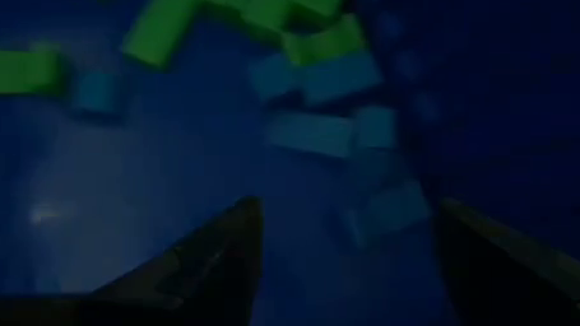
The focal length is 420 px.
If the gripper were directly over the long green brick at [154, 37] but should be over the small blue block at [307, 133], which way should it shift to correct the error, left or right?

Right

Which side should I shove the long green brick at [154, 37] from, left or right, so it slides out of the frame across the closer side edge?

Right

